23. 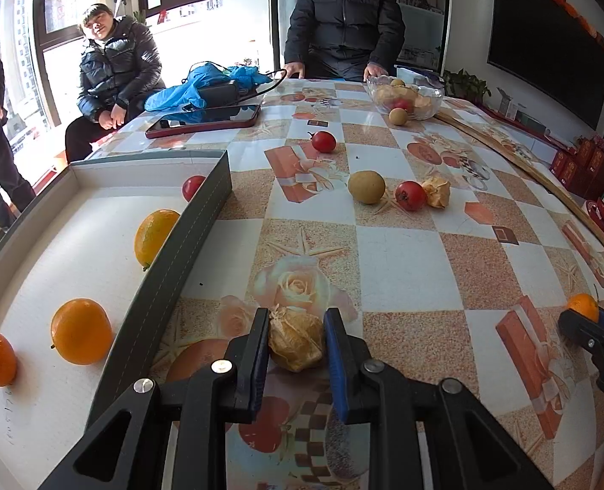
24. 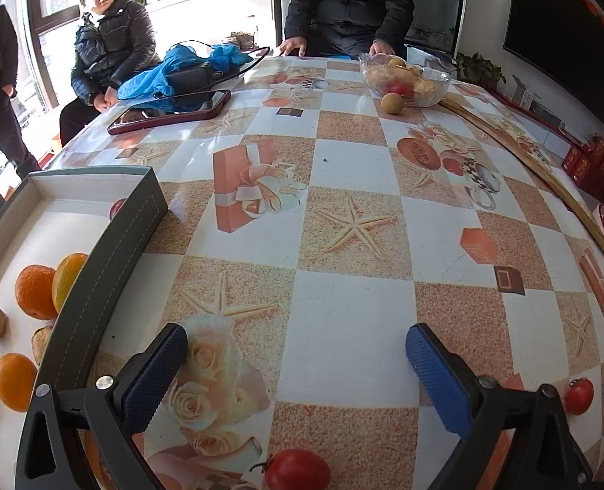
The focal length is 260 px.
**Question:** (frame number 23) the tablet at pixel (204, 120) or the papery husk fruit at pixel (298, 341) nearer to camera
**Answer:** papery husk fruit

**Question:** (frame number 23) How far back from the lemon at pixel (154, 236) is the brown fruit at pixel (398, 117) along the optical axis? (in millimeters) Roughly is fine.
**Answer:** 179

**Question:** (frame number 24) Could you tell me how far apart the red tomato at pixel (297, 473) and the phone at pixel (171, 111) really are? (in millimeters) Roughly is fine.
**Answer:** 337

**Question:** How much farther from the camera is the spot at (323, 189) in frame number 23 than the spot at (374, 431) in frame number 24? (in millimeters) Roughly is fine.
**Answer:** 117

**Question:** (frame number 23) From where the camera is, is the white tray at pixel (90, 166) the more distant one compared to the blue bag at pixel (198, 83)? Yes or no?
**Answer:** No.

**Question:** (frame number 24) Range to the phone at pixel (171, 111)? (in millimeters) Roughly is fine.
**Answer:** 251

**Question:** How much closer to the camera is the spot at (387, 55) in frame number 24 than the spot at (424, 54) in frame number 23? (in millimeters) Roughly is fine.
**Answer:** 1049

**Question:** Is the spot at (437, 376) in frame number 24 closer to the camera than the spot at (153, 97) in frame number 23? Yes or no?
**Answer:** Yes.

